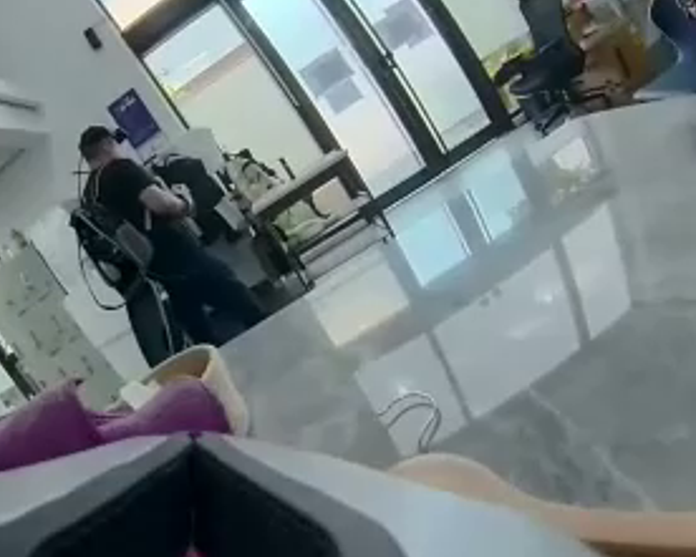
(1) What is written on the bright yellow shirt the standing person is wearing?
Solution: The shirt is black, not yellow.
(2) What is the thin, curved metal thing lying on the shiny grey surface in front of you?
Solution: It looks like the metal hook of a clothes hanger.
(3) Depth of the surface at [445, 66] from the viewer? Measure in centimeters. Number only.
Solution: 354
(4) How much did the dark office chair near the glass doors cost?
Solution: I can't tell its price from a photo.
